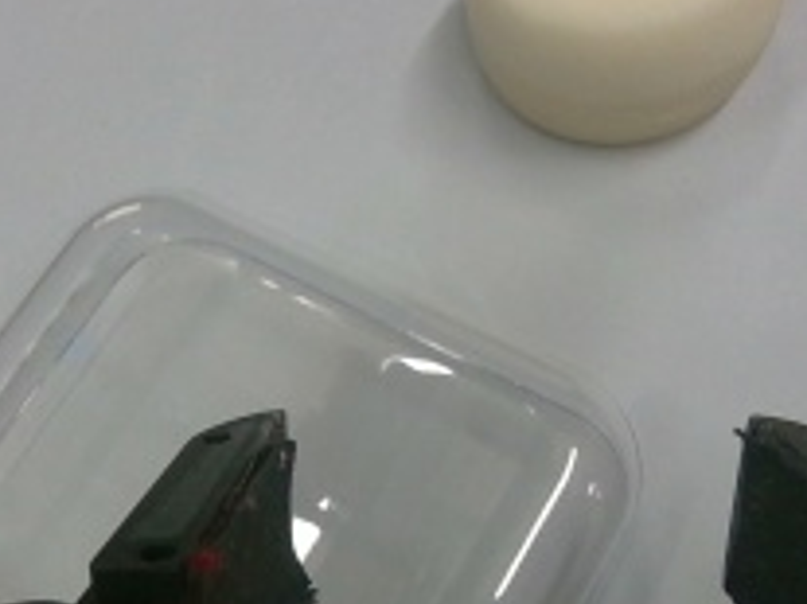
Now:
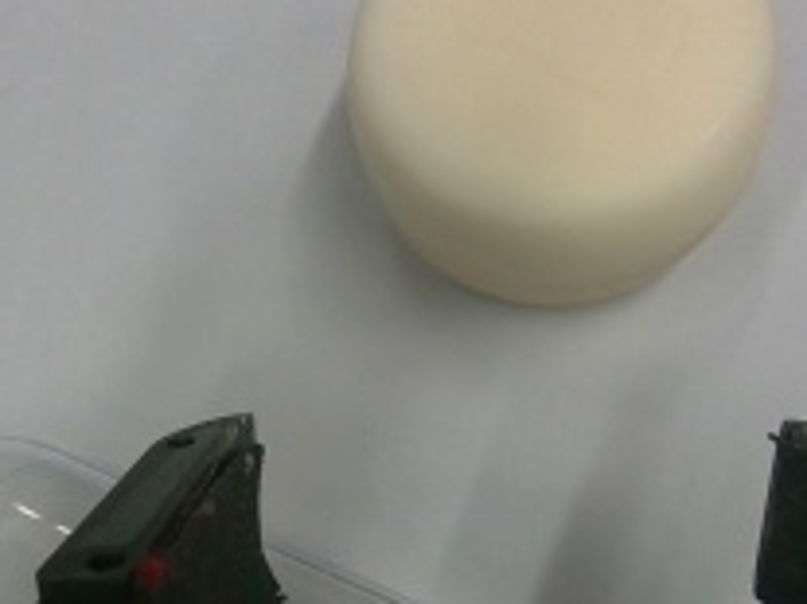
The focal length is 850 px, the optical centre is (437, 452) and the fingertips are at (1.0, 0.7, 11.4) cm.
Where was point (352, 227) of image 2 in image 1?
[457, 84]
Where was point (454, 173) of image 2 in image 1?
out of view
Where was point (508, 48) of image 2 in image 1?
out of view
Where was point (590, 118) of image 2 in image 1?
out of view
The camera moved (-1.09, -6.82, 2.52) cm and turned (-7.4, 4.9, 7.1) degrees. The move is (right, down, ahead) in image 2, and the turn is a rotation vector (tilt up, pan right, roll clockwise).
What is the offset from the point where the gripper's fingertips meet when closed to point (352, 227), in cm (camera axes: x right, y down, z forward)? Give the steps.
In image 1: (457, 84)
Lens distortion: small
With the camera's turn undone = (457, 84) rotated by (7.4, -4.9, -7.1) degrees = (327, -51)
Parallax in y = -51 - 227 = -278 px
Pixels from centre = -51 - 452 = -503 px
Depth = (focal length * move down - pixels from centre * move ahead) / parallax = (850 * (-6.82) - (-503) * 2.52) / (-278) = (-5797 - (-1267.56)) / (-278) = -4529.44 / (-278) = 16.3 cm
Right of the camera = (x - centre x) * depth / focal length = (352 - 437) * 16.3 / 850 = -1.6 cm
Down from the camera = (y - centre y) * depth / focal length = (227 - 452) * 16.3 / 850 = -4.3 cm
Offset = (right, down, depth) - fingertips = (-1.6, -4.3, 16.3) - (1.0, 0.7, 11.4) = (-2.6, -5.0, 4.9) cm
If I closed now, would that point be between the fingertips? no
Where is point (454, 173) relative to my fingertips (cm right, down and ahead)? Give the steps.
In image 1: out of view, so can't triangulate
Depth ≈ 12.1 cm
Right of the camera = (x - centre x) * depth / focal length = (454 - 437) * 12.1 / 850 = 0.2 cm
Down from the camera = (y - centre y) * depth / focal length = (173 - 452) * 12.1 / 850 = -4.0 cm
Offset = (right, down, depth) - fingertips = (0.2, -4.0, 12.1) - (1.0, 0.7, 11.4) = (-0.8, -4.7, 0.7) cm
If I closed now, would that point be between the fingertips? no
